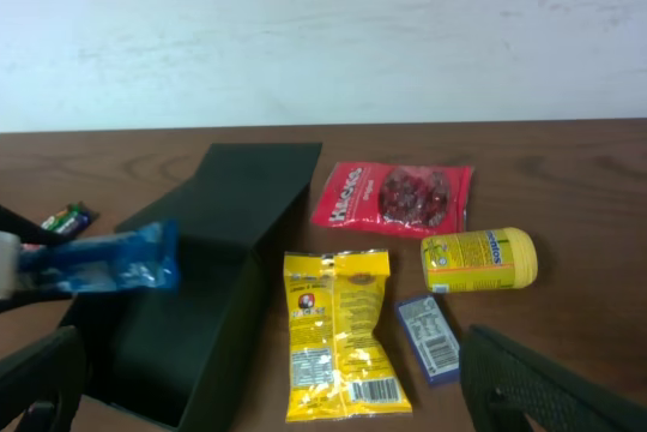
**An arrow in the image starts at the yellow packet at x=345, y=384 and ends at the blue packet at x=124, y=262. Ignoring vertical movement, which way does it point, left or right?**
left

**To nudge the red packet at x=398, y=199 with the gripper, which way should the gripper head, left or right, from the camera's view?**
right

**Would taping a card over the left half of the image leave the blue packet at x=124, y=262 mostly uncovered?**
no

